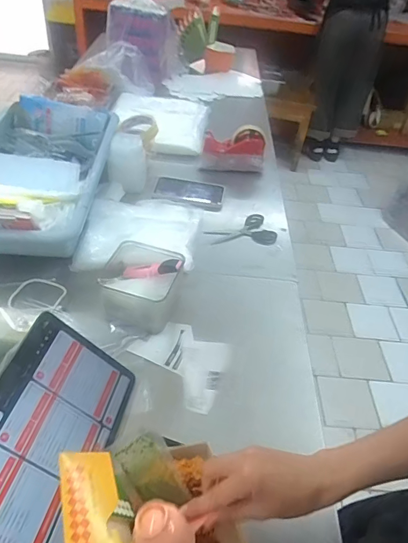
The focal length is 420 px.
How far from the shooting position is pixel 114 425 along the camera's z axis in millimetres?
550

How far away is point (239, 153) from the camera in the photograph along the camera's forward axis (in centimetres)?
107.3

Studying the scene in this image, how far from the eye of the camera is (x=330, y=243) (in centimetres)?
226.8

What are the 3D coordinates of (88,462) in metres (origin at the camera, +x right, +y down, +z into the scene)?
(-0.107, 0.178, 0.393)

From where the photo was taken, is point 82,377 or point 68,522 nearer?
point 68,522

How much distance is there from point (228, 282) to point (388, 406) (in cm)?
121.4

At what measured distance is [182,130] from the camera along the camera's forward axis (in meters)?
1.370

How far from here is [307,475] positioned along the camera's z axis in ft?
1.295

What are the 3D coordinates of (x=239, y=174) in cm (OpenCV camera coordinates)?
(9.2, -25.5, 108.9)

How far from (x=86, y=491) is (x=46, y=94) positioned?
1.229 meters

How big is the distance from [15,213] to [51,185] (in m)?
0.197

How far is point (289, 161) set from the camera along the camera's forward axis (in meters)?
2.830

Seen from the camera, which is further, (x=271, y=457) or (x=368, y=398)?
(x=368, y=398)

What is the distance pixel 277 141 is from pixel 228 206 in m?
1.978

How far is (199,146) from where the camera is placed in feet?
3.678

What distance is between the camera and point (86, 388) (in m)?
0.543

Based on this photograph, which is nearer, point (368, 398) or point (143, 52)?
point (143, 52)

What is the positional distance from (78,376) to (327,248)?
1.901 meters

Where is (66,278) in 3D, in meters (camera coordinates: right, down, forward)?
(-0.240, 0.012, 0.728)

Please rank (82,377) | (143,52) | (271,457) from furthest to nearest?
1. (143,52)
2. (82,377)
3. (271,457)

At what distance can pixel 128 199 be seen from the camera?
36.13 inches

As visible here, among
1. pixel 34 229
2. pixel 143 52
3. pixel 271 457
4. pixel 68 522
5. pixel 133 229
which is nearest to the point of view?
pixel 68 522

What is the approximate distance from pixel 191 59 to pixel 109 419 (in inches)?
62.77
